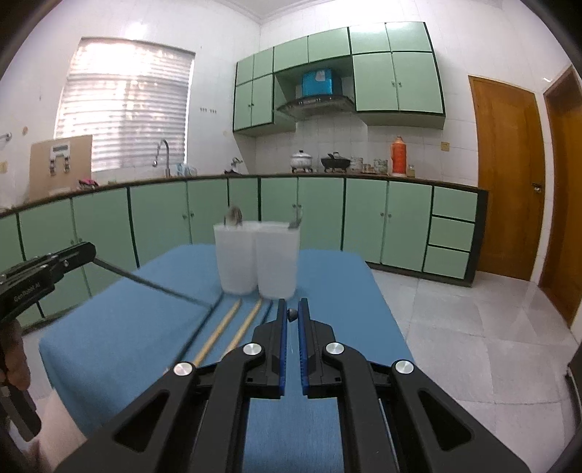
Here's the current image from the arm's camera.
Operator: Estimate the camera's range to point [312, 59]. Roughly is fine.
Robot: 177 cm
Operator: So how far away from us is point [329, 307] in this picture? Roughly is fine.
Robot: 35 cm
Operator: Between point [241, 162] and point [199, 71], which is further from where the shot was taken?
Robot: point [241, 162]
